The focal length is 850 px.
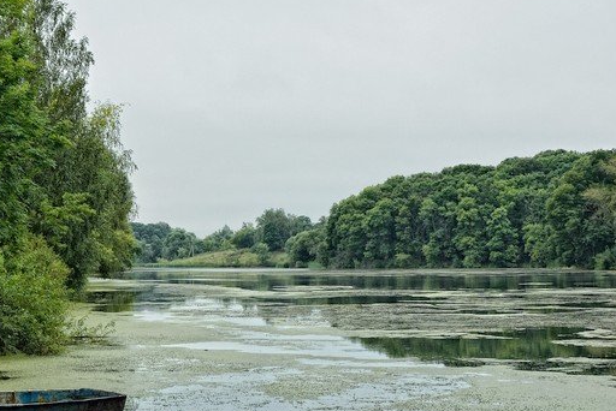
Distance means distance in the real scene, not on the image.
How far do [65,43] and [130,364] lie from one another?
20318 mm

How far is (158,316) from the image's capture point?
2003 centimetres

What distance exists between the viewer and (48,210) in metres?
22.5

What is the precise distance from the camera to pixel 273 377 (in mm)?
10088

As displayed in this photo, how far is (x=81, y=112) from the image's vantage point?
91.2 ft

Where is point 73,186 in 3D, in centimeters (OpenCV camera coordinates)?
(-750, -61, 2642)

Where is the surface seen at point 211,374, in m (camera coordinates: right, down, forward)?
(-1.20, 2.08, 10.37)

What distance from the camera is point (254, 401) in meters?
8.43

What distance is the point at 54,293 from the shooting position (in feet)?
41.2

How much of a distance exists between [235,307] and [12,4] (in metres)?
12.2

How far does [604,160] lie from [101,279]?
45.8 metres

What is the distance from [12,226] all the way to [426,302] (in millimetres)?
14091

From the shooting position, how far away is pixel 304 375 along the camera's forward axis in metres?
10.3

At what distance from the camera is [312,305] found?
25.4 metres

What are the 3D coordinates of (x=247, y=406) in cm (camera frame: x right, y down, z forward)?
(-60, 194, 816)

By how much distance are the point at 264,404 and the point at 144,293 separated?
26.7 metres

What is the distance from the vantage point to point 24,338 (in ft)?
38.3
